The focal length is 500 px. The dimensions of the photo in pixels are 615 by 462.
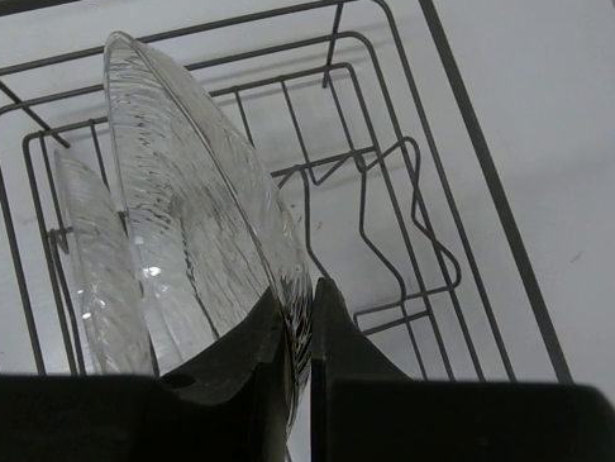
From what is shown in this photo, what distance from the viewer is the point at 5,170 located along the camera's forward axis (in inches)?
12.45

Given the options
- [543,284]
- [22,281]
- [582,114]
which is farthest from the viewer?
[582,114]

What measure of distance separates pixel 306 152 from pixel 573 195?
194mm

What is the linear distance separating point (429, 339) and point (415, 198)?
9.4 cm

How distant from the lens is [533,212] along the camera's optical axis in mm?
343

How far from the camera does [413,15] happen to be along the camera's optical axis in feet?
1.184

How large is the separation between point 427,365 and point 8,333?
25.7 cm

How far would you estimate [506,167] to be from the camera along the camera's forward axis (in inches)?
13.67

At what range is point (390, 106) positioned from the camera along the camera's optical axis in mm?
342

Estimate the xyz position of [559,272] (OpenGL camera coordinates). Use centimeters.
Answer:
(17.5, -2.9, -33.8)

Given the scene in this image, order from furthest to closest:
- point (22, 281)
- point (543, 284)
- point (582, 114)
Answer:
point (582, 114)
point (543, 284)
point (22, 281)

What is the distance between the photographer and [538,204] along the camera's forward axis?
1.130 ft

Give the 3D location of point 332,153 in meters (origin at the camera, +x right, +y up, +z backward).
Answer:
(0.017, 0.052, -0.335)

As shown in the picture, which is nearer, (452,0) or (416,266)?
(416,266)

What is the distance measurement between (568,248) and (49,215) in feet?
1.135

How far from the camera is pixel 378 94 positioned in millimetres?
345

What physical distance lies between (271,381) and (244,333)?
1.9 centimetres

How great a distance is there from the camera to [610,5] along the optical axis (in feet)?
1.244

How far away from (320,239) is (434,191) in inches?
3.39

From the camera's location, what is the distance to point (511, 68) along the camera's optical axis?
0.361 metres

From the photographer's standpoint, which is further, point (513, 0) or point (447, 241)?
point (513, 0)

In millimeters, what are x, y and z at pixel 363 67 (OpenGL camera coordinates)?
(40, 115, -347)

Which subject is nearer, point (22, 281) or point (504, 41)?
point (22, 281)
